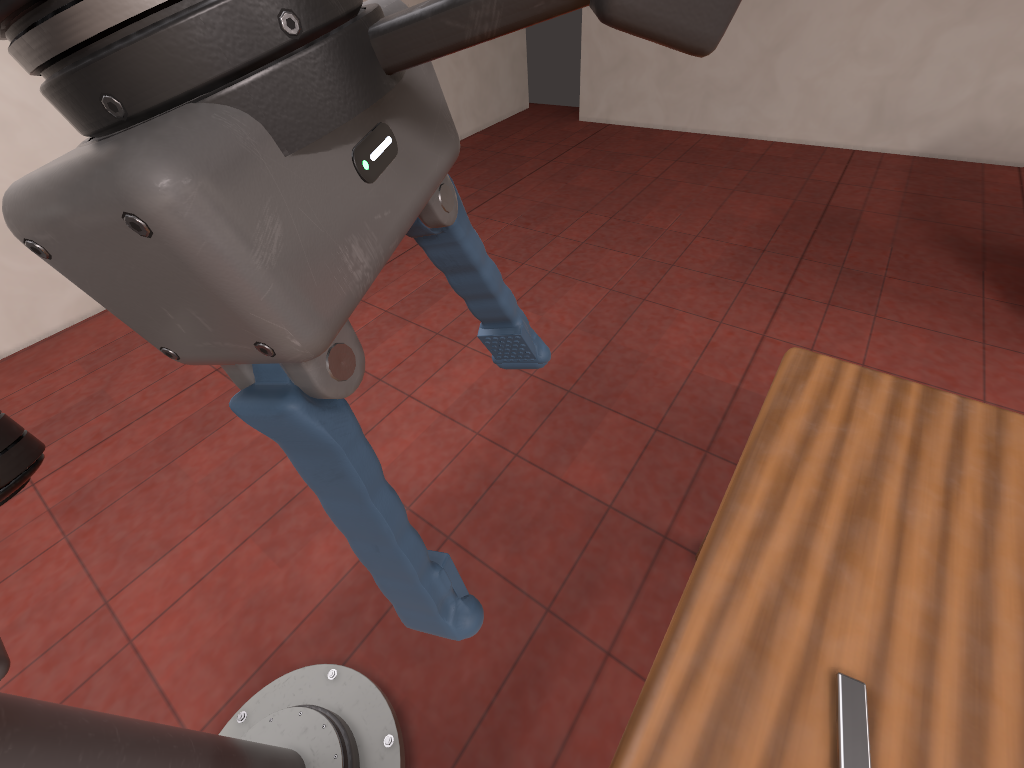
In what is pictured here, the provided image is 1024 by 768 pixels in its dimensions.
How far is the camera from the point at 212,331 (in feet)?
0.273

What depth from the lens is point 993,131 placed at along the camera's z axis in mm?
3175

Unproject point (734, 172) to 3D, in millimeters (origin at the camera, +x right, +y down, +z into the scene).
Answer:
(1851, -1759, 3556)

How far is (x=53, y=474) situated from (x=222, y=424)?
701 millimetres

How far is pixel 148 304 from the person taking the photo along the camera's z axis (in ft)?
0.266

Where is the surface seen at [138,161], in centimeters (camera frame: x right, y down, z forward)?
(-5.2, -3.1, 6.0)

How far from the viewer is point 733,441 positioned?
1719mm

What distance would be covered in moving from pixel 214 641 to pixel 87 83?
1.778 meters

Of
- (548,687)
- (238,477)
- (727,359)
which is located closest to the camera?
(548,687)

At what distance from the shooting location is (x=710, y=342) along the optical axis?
7.008 ft

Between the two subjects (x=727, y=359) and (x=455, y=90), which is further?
(x=455, y=90)

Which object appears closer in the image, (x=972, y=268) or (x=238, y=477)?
(x=238, y=477)

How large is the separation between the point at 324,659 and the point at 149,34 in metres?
1.600

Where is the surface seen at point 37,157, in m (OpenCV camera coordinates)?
(-2.610, -1.246, 2.352)

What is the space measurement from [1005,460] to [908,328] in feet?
6.248

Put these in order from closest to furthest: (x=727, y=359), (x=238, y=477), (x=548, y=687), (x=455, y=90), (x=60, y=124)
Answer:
(x=548, y=687)
(x=238, y=477)
(x=727, y=359)
(x=60, y=124)
(x=455, y=90)

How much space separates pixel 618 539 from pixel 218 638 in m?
1.335

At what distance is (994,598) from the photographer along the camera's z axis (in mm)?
527

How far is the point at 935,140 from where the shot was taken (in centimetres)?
337.6

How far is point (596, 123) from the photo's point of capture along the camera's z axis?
4791 mm

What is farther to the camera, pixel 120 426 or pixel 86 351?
pixel 86 351

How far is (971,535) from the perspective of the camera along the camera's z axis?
1.907 feet

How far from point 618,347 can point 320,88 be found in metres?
2.170
